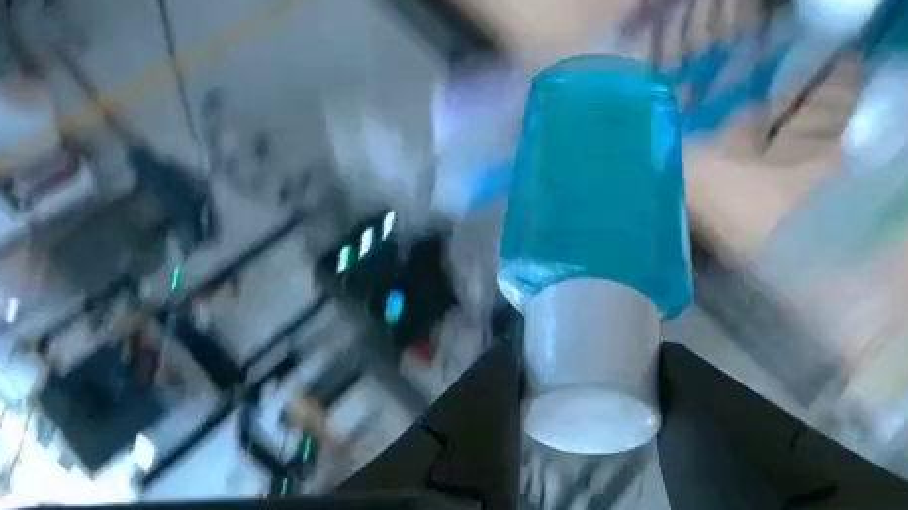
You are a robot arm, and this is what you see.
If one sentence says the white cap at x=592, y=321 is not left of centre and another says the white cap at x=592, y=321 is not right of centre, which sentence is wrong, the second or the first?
the second
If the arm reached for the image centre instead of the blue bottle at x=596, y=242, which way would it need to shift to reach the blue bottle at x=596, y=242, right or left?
right
